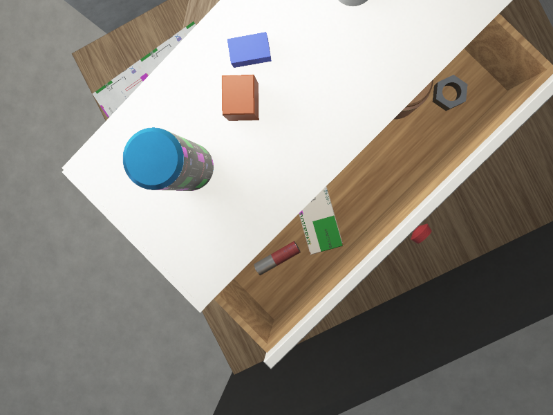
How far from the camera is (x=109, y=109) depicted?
1.17m

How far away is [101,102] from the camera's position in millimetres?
1166

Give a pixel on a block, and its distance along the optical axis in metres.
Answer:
(249, 50), 0.516 metres

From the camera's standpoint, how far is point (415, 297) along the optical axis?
1.05 meters

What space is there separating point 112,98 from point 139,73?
89mm

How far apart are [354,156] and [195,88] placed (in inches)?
7.51

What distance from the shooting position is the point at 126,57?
116.0 cm

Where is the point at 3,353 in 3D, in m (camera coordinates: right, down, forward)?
(-1.053, 0.565, 1.887)

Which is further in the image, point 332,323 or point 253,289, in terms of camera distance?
point 332,323

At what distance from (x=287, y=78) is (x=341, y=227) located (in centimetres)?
23.6

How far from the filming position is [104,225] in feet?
6.05

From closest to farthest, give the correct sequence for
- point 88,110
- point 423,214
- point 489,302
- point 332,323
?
point 423,214
point 489,302
point 332,323
point 88,110

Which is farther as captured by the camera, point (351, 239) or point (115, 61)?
point (115, 61)

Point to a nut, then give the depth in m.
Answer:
[459, 88], 0.648 m

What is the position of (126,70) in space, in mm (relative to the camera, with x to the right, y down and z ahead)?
(-355, -326, 1159)

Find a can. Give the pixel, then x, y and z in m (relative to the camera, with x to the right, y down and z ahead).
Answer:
(166, 161), at (-0.092, -0.038, 0.409)

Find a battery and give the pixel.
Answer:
[276,258]

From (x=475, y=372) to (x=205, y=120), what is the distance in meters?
1.61

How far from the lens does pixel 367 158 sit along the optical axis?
67.3 centimetres

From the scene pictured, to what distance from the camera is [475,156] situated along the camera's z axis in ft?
1.74

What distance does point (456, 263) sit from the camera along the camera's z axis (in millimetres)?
1116
